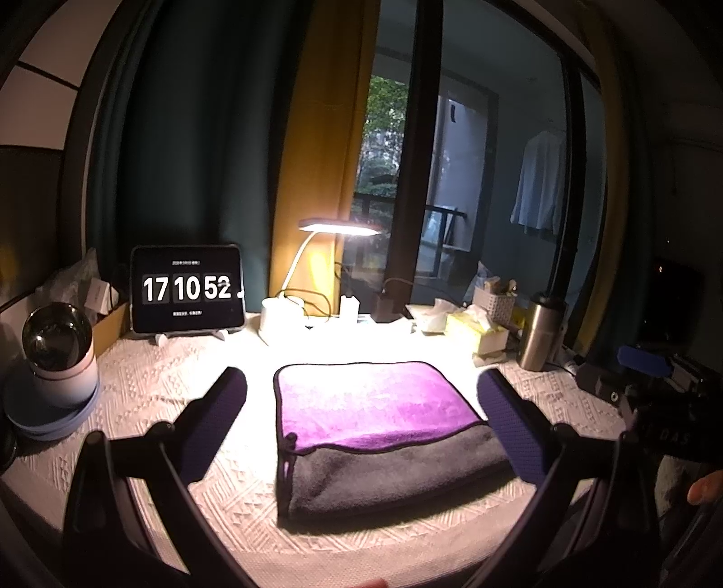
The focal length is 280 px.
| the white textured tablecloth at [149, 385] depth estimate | 0.318 meters |
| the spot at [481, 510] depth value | 0.213 meters |
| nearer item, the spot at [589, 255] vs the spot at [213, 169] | the spot at [213, 169] |
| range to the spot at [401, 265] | 0.793 meters |
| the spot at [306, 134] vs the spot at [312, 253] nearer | the spot at [306, 134] |
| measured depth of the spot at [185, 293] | 0.480 meters |
